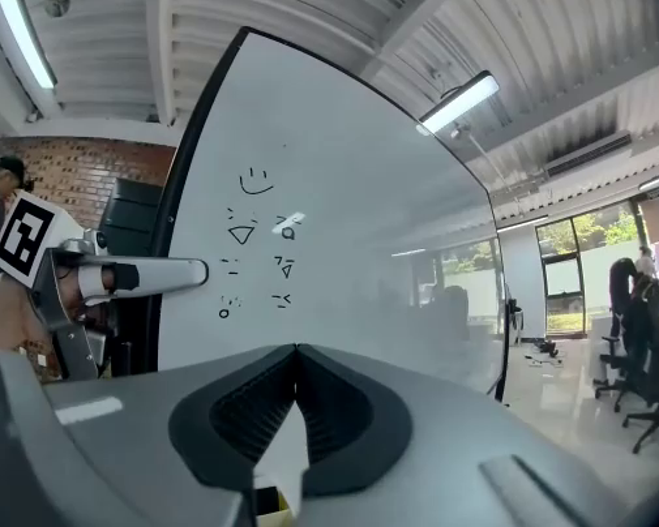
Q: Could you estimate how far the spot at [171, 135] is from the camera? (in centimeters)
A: In camera coordinates, the spot at [171, 135] has a depth of 121.7 cm.
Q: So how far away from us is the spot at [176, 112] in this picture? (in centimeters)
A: Measured from the camera, the spot at [176, 112] is 114.7 cm away.
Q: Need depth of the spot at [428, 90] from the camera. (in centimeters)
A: In this image, the depth of the spot at [428, 90] is roughly 123.0 cm.
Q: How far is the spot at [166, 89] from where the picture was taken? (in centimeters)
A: In camera coordinates, the spot at [166, 89] has a depth of 82.8 cm.
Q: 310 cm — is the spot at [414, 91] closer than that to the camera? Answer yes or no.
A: Yes
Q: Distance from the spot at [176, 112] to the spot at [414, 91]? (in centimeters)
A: The 3D distance between the spot at [414, 91] and the spot at [176, 112] comes to 207.0 cm.
